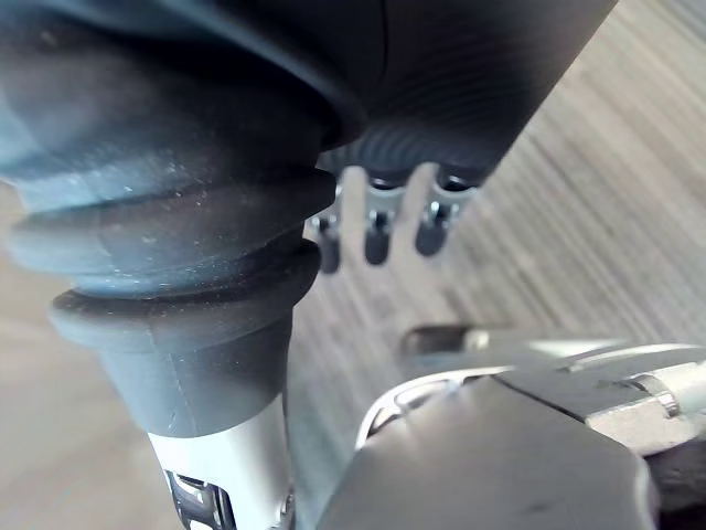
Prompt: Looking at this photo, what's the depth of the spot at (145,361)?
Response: around 70 mm

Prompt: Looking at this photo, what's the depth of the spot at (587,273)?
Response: around 500 mm

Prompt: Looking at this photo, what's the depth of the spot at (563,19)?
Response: around 68 mm

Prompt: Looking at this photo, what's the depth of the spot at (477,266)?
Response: around 544 mm

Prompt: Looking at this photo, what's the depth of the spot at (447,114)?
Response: around 77 mm

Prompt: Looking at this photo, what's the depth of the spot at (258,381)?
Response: around 81 mm

